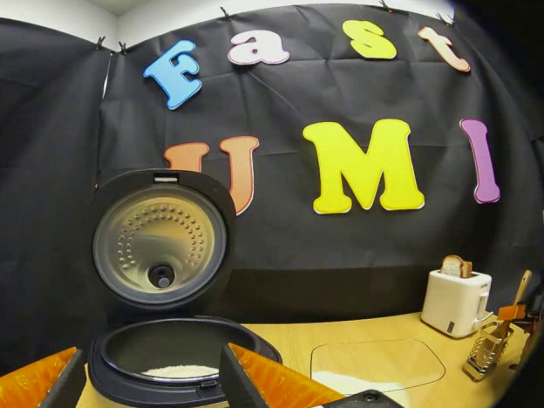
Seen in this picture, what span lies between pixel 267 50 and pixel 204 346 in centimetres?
100.6

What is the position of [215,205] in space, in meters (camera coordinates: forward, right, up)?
(0.391, -0.080, -0.002)

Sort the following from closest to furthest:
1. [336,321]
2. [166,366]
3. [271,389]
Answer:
[271,389] < [166,366] < [336,321]

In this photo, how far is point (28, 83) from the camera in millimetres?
608

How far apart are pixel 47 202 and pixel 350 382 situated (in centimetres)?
99.5

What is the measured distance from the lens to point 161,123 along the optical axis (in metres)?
0.91

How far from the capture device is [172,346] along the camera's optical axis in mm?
360

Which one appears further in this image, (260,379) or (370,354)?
(370,354)

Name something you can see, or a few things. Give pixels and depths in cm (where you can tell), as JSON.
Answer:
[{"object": "white toaster", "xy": [456, 302]}, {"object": "wire chopstick holder", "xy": [486, 346]}, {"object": "rice cooker", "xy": [170, 407], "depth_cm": 17.0}]

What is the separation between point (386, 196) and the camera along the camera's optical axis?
0.74m

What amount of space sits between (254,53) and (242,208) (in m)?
0.63

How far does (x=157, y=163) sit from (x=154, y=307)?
2.150 feet

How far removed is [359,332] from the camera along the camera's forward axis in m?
0.65

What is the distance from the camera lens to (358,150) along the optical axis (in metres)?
0.76

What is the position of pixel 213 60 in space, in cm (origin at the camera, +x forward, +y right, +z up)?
(90.6, -15.7, 61.3)

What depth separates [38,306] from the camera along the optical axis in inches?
22.95

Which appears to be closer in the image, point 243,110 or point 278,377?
point 278,377

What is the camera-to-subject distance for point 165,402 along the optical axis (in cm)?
17.3
